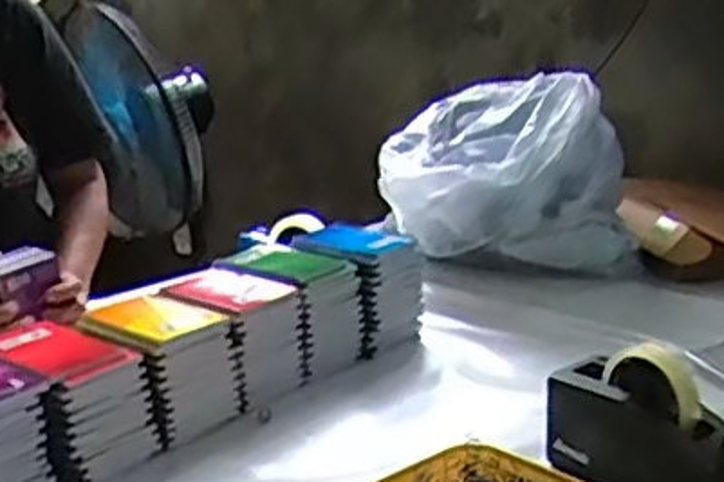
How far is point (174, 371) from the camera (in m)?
0.960
